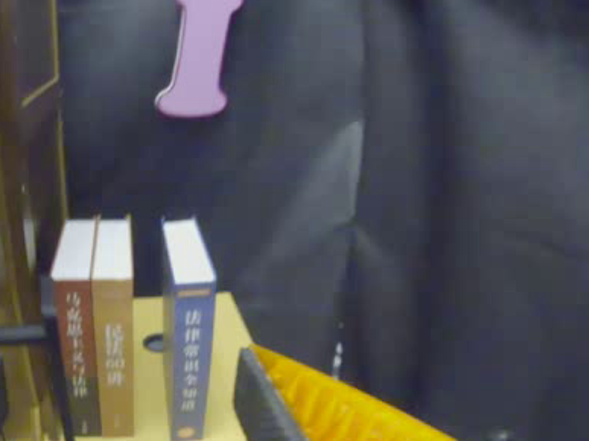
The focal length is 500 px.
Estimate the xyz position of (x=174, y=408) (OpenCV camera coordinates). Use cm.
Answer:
(-11.9, 24.6, 50.8)

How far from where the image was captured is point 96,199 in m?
0.90

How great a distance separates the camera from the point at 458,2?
2.223ft

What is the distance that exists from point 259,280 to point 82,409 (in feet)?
2.06

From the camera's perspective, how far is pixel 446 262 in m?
0.83

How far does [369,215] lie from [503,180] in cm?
39.3

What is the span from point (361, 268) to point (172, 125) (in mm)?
542

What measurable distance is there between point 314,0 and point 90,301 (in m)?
0.81

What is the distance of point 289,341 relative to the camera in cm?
117.5

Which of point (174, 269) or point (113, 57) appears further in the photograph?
point (113, 57)

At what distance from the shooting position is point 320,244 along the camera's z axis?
1.10 m

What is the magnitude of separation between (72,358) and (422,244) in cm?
65.1

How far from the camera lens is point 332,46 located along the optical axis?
3.173ft

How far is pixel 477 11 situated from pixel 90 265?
2.197ft

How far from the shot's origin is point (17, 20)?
31.1 centimetres

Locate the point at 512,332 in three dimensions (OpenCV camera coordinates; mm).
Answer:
(358, 199, 697)

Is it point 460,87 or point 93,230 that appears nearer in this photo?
point 93,230

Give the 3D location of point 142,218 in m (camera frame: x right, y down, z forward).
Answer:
(-0.311, -0.003, 0.959)

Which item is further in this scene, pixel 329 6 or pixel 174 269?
pixel 329 6

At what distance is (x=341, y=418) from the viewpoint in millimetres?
112

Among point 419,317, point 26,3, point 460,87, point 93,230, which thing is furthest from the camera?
point 419,317

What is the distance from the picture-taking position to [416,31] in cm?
79.2

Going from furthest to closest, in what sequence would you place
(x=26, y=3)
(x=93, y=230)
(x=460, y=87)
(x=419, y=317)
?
(x=419, y=317)
(x=460, y=87)
(x=93, y=230)
(x=26, y=3)
